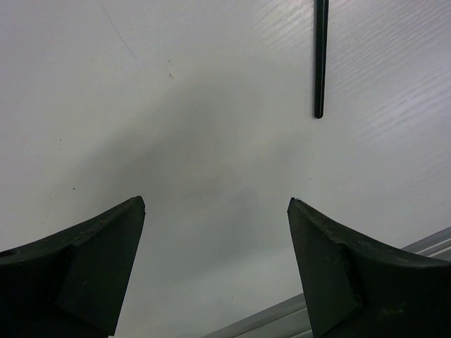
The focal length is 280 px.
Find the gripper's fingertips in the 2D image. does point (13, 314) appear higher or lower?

lower

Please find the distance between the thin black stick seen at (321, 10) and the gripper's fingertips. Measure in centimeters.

12.7 cm

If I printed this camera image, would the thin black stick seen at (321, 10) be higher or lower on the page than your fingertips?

higher

